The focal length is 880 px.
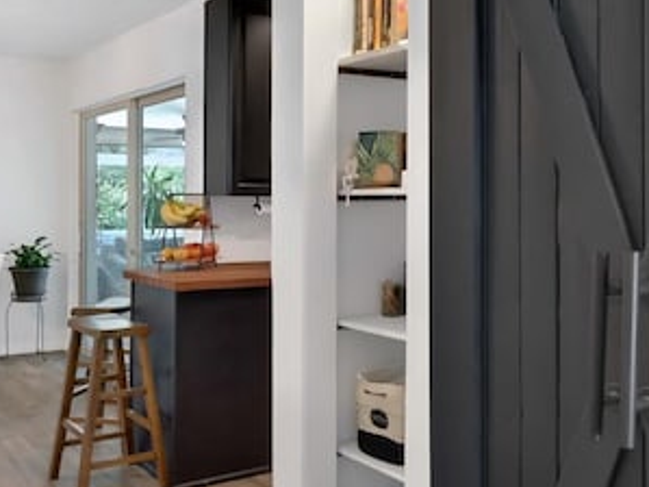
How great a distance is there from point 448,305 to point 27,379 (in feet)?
16.2

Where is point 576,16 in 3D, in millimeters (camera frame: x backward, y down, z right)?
(-1624, -421, 468)

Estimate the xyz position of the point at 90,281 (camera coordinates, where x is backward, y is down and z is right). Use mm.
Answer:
(-6947, 300, -1848)

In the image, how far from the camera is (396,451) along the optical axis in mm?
2356

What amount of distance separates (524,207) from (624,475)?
0.54 metres

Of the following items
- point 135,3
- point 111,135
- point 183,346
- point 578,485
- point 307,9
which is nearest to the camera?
point 578,485

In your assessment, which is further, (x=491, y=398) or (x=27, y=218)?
(x=27, y=218)

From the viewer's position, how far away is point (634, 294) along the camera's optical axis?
1445 mm

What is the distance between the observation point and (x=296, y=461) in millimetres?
2511

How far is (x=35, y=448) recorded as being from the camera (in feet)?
14.5

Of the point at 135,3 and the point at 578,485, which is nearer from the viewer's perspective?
the point at 578,485

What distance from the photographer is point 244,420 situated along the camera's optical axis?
3.96m

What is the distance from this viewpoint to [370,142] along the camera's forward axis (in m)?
2.49

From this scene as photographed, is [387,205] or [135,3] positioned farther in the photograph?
[135,3]

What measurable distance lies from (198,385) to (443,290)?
7.05ft

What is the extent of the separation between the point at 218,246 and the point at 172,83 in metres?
1.38

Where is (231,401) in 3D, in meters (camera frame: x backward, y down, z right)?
(-3.91, 0.70, -0.42)

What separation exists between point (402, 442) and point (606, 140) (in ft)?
3.59

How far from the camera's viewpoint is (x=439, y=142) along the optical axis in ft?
6.27

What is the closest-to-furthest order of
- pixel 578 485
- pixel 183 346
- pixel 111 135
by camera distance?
pixel 578 485
pixel 183 346
pixel 111 135

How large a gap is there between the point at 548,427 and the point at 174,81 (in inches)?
166

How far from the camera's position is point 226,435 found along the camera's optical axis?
3.92 metres

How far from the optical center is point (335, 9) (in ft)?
7.97
